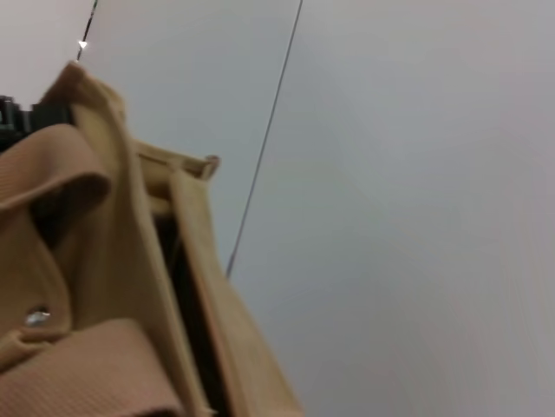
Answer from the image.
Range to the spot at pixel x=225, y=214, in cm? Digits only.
67.6
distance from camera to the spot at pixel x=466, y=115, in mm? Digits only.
607
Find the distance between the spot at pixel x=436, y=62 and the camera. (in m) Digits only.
0.629
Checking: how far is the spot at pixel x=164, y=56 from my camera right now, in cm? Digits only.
78.9
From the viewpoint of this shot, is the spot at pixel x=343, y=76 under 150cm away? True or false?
true
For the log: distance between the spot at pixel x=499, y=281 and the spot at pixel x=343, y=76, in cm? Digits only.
30.3
